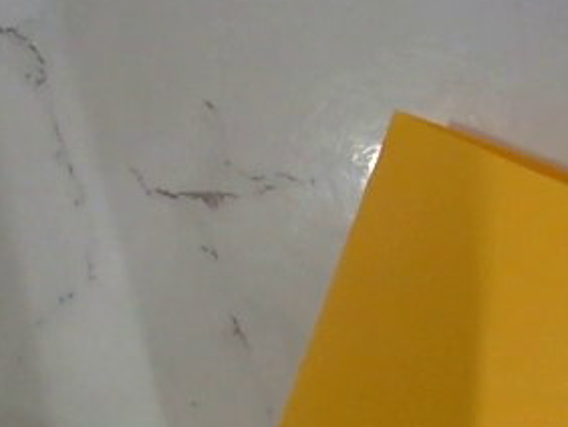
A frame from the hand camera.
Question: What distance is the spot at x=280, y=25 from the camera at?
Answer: 9.0 cm

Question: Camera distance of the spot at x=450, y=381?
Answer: 7.7 cm

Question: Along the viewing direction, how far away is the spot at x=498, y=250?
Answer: 7.4 cm

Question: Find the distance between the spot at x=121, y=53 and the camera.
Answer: 10.4 cm

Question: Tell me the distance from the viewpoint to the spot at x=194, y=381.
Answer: 9.5 cm

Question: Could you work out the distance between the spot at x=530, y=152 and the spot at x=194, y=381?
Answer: 4.7 cm

